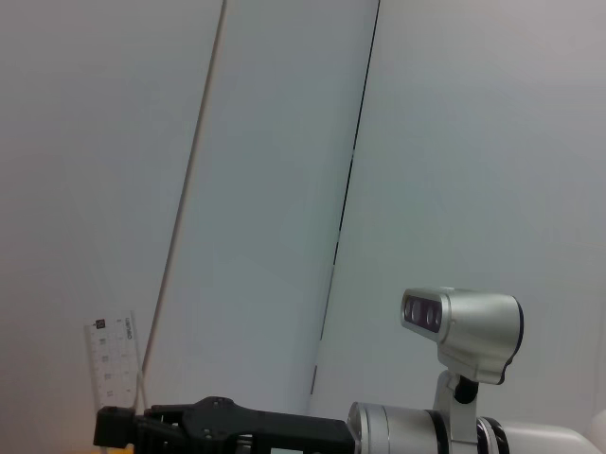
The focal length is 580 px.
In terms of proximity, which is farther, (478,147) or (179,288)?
(478,147)

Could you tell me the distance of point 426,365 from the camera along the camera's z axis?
0.82 meters

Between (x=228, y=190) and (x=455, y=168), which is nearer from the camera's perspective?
(x=228, y=190)

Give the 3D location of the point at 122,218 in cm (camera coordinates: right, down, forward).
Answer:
(-15.1, -1.0, 50.4)

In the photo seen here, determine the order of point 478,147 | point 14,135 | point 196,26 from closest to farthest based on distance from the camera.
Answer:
1. point 14,135
2. point 196,26
3. point 478,147

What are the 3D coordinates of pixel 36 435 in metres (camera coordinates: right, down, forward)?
(-0.200, 0.159, 0.448)

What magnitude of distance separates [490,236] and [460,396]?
451 mm

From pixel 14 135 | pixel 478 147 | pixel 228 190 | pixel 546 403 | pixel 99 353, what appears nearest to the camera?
pixel 14 135

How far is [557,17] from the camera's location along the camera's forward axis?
33.31 inches

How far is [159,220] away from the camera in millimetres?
545

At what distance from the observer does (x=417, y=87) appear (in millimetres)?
927

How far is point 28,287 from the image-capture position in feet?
1.41

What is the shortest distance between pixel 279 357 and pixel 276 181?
0.24 meters

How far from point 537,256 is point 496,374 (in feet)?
1.45

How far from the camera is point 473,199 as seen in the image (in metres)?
0.84

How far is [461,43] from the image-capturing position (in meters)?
0.91

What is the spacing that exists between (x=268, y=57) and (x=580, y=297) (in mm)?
500

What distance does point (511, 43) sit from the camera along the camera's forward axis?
869 millimetres

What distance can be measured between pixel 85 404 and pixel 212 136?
28.6cm

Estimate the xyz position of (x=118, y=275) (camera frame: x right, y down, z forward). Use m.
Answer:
(-0.155, 0.041, 0.506)

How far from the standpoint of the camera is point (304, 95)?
78.5cm

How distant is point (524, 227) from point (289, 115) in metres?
0.36

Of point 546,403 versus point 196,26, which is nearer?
point 196,26
